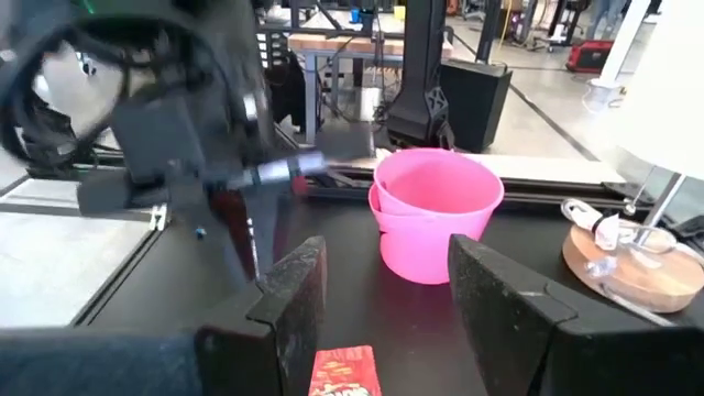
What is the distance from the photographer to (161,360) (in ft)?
0.115

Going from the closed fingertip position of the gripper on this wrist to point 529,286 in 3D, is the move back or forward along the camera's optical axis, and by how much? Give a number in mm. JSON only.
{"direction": "back", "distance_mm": 38}

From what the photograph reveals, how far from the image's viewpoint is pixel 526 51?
17.686ft

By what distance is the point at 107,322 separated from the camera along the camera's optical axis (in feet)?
1.215

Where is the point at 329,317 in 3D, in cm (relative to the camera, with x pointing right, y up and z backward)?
(-2.2, -13.1, -38.5)

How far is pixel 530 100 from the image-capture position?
3522 millimetres

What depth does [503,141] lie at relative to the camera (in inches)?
105.88

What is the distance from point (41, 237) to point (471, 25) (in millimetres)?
5126

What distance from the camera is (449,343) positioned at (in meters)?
0.362

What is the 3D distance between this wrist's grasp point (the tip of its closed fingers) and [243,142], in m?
0.118

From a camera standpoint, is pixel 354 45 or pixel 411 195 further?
pixel 354 45

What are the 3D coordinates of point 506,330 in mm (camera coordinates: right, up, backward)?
(33, -28, -74)

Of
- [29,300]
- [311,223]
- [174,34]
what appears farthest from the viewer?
[29,300]

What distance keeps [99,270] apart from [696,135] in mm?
1853

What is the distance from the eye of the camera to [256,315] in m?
0.061

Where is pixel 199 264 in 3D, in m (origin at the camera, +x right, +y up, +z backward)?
(-0.187, -0.086, -0.444)

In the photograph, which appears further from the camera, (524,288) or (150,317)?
(150,317)

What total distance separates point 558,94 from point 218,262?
4194 mm

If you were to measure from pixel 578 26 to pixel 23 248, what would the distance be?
567.8 centimetres

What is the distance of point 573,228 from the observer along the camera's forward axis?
0.469 m

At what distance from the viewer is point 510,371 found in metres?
0.073

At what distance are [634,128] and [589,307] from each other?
390 millimetres

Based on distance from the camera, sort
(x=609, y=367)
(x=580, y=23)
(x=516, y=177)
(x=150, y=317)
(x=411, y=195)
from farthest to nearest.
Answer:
(x=580, y=23), (x=516, y=177), (x=411, y=195), (x=150, y=317), (x=609, y=367)

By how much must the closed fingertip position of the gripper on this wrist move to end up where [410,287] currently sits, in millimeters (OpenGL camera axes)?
(62, -90, -314)

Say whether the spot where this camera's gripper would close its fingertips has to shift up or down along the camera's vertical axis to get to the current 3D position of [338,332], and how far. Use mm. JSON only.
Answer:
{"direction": "down", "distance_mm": 123}

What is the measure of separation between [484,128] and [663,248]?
218.1cm

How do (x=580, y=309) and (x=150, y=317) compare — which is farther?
(x=150, y=317)
